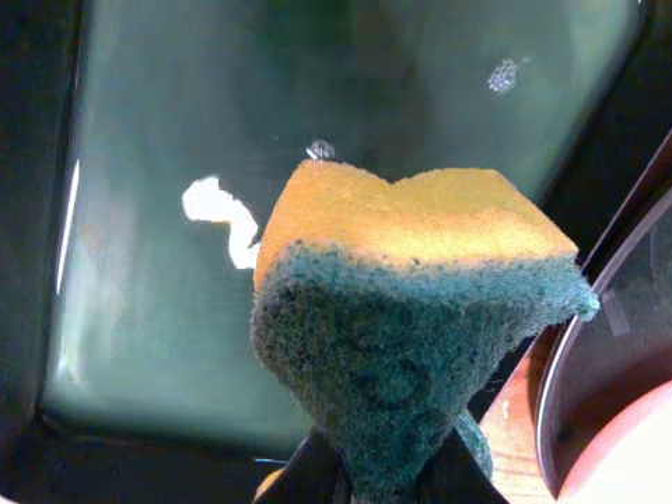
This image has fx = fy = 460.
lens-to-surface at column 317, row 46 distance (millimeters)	156
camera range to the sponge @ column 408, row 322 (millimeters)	62
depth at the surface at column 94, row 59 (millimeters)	154
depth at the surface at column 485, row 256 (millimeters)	65
